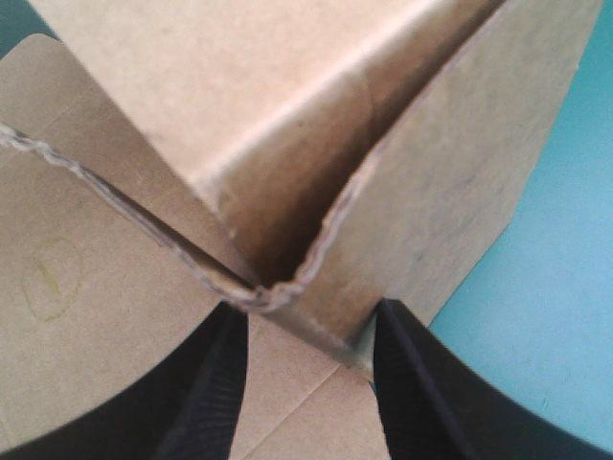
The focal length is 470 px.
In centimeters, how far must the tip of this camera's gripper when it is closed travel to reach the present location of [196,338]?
3.6

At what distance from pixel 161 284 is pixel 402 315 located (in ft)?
0.646

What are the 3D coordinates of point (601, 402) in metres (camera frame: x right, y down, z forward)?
(0.127, 0.084, 0.205)

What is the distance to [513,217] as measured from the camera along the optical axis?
0.238m

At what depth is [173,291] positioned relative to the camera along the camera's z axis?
0.269m

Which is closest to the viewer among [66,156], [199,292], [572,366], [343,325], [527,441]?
[527,441]

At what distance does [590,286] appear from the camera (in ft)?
0.724

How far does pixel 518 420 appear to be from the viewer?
0.070 metres

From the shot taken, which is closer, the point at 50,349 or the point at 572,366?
the point at 572,366

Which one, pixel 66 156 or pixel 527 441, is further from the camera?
pixel 66 156

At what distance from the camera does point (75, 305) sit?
0.932 ft

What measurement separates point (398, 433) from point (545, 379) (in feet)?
0.489

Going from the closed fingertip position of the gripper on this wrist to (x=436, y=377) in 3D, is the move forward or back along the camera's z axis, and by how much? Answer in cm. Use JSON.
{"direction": "back", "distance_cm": 3.9}

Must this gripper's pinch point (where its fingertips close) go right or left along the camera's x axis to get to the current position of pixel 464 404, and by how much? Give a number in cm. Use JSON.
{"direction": "right", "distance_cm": 2.3}

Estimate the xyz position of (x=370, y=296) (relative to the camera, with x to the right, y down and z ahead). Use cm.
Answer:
(1.6, 2.1, 11.4)

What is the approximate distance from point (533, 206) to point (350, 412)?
0.444 ft

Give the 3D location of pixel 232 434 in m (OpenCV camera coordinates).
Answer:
(-0.016, 0.051, 0.107)

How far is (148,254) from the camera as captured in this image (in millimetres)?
282

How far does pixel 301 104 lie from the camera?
0.215 ft

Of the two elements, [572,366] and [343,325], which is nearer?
[343,325]

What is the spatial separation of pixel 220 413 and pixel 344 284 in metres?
0.035

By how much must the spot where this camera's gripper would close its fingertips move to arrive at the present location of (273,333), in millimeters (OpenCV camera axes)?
(-18, 33, 125)

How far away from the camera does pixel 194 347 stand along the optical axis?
0.300ft

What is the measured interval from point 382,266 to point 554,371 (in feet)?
0.497

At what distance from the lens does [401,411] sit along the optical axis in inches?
3.69

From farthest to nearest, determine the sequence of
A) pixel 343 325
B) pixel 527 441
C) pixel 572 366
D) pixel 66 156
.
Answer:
1. pixel 66 156
2. pixel 572 366
3. pixel 343 325
4. pixel 527 441

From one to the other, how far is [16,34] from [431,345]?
0.412m
